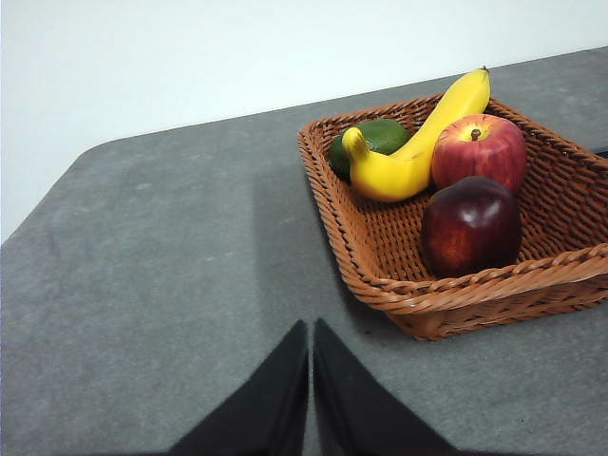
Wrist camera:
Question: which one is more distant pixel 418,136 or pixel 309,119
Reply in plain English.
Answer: The farther one is pixel 309,119.

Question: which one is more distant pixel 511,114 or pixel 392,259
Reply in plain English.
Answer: The farther one is pixel 511,114.

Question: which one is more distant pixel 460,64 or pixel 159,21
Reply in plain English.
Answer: The farther one is pixel 460,64.

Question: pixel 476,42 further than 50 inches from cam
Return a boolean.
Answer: False

